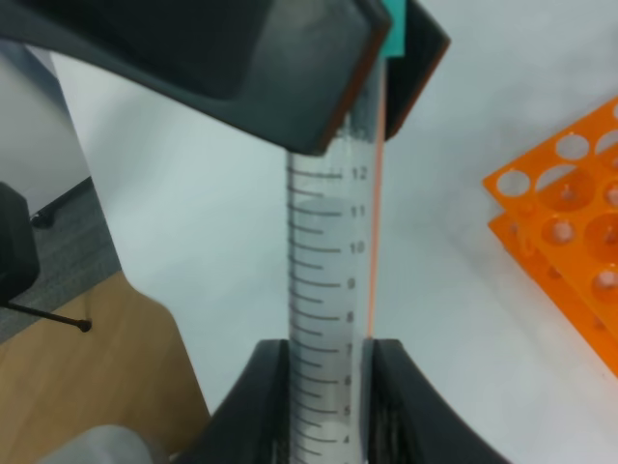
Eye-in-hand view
**Can you measure the spot at <91, 298> to the spot at <93, 441>?
1. 551 millimetres
2. 898 millimetres**
2

**Tell me if the spot at <254, 207> is beyond 200 millimetres from the camera.
1. No
2. Yes**
2

**Tell me how far into the scene the spot at <93, 441> sits, measured from the camera.
1. 403 millimetres
2. 624 millimetres**
2

**Distance of the spot at <91, 298> from the lens?
1. 414 millimetres
2. 2750 millimetres
3. 1463 millimetres
4. 779 millimetres**
3

**Compare the depth of the spot at <262, 234> and the spot at <413, 308>. Which is farther?
1. the spot at <262, 234>
2. the spot at <413, 308>**
1

